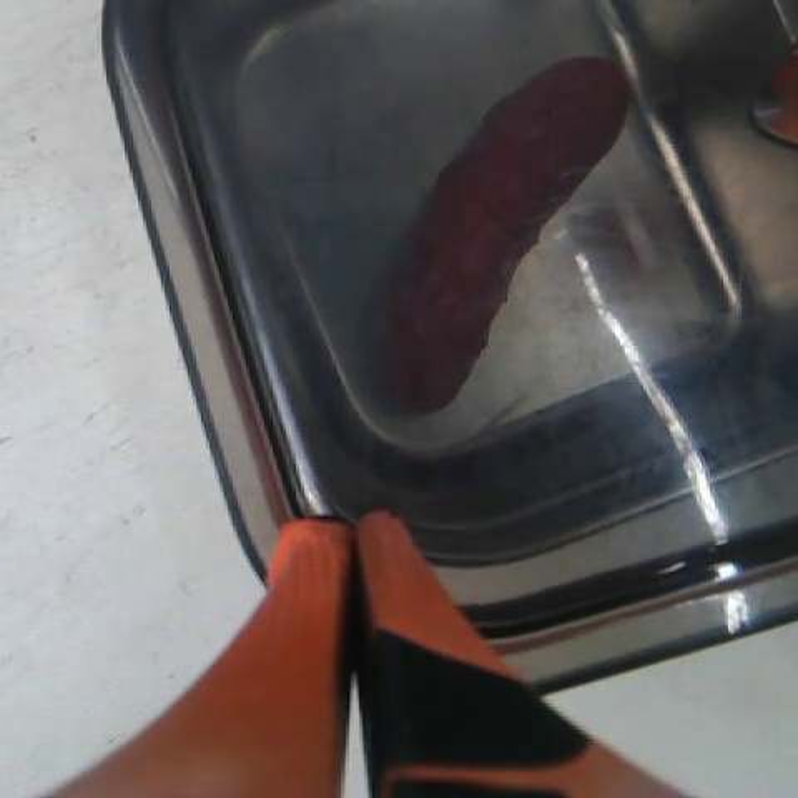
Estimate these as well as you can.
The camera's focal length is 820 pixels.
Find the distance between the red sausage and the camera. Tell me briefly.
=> About 19.3 centimetres.
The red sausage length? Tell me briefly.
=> Probably 9.5 centimetres.
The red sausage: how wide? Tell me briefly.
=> Around 2.8 centimetres across.
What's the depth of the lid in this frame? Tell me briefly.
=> It's 20.4 centimetres away.
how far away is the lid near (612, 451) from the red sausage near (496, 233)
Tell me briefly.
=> approx 6.2 centimetres
